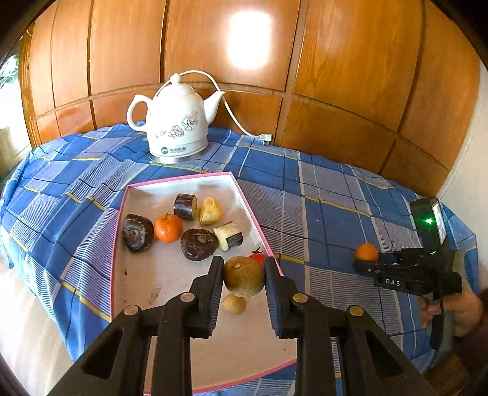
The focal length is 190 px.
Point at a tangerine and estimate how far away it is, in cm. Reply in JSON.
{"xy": [168, 226], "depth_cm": 22.3}
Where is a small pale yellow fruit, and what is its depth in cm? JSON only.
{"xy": [234, 304], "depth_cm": 17.4}
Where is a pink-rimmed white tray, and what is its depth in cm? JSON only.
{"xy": [243, 349], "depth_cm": 15.5}
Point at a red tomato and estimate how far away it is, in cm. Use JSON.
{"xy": [258, 253], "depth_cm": 22.3}
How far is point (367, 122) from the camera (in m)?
0.427
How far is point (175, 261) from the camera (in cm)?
22.3
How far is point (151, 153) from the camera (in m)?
0.399
